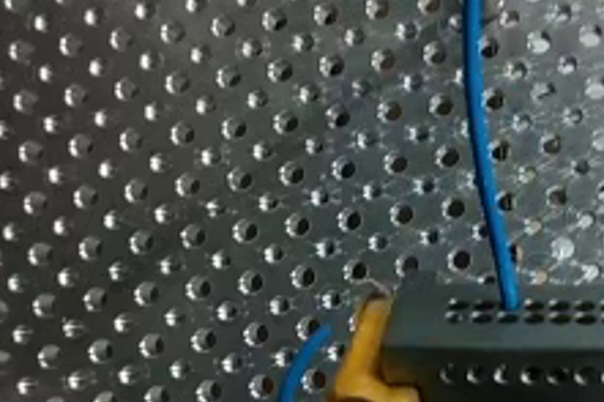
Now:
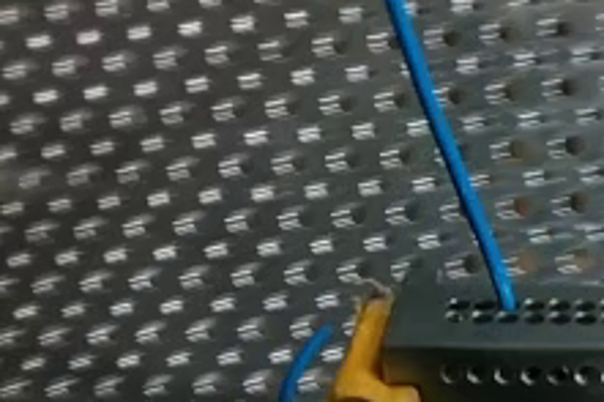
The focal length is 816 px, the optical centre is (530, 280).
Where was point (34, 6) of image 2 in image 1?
out of view
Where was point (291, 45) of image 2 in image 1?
[102, 297]
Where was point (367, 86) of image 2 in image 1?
[175, 331]
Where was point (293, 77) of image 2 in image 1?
[105, 326]
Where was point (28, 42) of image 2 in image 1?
out of view
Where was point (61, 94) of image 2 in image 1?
out of view
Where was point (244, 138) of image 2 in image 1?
[58, 384]
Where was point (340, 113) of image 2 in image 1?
[150, 357]
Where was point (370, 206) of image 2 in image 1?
out of view
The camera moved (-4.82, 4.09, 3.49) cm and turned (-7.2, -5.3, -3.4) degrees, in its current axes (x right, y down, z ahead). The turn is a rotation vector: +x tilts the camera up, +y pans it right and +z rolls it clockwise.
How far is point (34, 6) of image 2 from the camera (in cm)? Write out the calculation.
Same point in image 1: out of view, so can't triangulate
Depth ≈ 30.0 cm
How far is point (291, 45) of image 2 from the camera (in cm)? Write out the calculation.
Same point in image 1: (102, 297)
Lens distortion: small
With the camera's turn undone = (102, 297) rotated by (7.2, 5.3, 3.4) degrees = (194, 173)
Parallax in y = 173 − 45 = 128 px
Pixels from centre = 173 − 280 = -107 px
Depth = (focal length × move down − pixels from centre × move ahead) ÷ parallax = (816 × 4.09 − (-107) × 3.49) ÷ 128 = (3337.44 − (-373.43)) ÷ 128 = 3710.87 ÷ 128 = 29.0 cm
